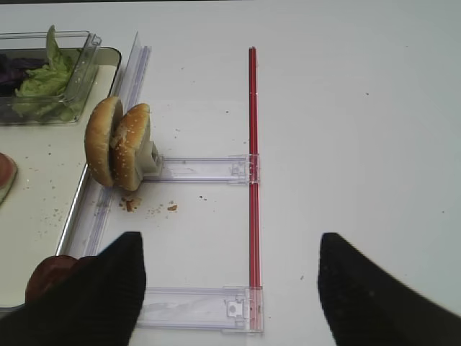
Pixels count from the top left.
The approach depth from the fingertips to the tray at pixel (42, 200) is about 25.2 centimetres.
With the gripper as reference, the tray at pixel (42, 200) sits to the left.
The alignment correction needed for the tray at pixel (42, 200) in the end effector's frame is 20.9 centimetres to the left and 10.9 centimetres down.
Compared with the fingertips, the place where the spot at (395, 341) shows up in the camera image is lower.
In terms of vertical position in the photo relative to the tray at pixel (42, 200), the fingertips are further down.
